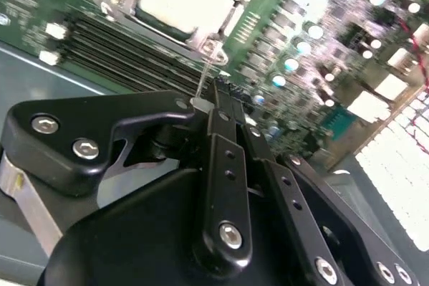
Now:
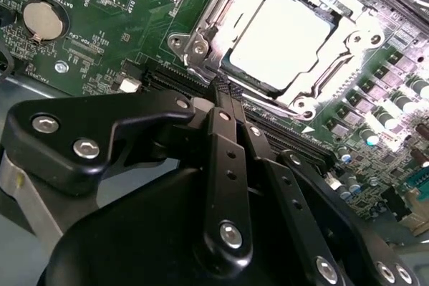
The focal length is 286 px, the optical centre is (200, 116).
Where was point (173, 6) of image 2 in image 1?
out of view
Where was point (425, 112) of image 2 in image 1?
[324, 55]
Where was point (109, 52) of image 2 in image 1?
[42, 5]
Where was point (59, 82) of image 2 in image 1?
[2, 34]
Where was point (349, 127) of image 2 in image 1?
[256, 69]
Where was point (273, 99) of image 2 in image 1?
[186, 44]
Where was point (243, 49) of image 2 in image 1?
out of view
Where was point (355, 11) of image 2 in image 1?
out of view
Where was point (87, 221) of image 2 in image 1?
on the gripper
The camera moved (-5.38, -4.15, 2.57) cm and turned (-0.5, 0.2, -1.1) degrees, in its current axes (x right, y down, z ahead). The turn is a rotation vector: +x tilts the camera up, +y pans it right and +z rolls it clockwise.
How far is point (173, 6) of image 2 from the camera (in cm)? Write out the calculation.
Match in image 1: out of view, so can't triangulate
Estimated depth: about 14.7 cm
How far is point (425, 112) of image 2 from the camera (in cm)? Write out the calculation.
Match in image 1: (324, 55)
Lens distortion: too large to triangulate
Estimated depth: about 17.9 cm
